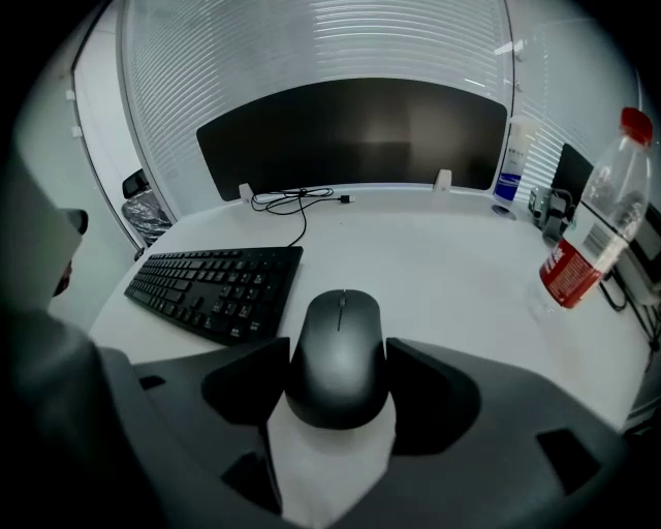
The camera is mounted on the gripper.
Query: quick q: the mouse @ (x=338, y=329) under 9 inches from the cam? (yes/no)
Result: Yes.
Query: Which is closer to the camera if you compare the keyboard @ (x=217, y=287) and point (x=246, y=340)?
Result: Point (x=246, y=340).
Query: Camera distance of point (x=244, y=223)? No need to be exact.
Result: 13 inches.
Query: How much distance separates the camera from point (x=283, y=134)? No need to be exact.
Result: 12 inches.
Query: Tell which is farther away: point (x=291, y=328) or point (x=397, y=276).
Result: Point (x=397, y=276).
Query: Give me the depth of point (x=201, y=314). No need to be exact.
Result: 5 inches.
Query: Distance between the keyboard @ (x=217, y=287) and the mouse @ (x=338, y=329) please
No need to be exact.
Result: 6 inches.
